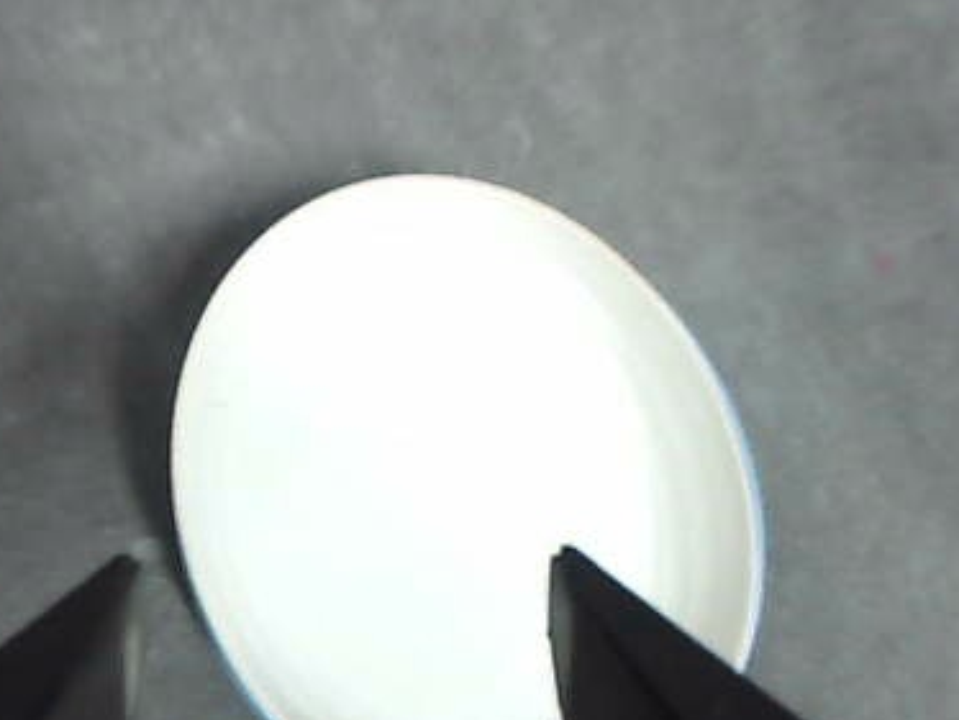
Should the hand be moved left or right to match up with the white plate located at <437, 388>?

Right

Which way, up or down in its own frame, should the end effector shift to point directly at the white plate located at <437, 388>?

Down

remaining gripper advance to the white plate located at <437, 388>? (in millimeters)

About 254 mm

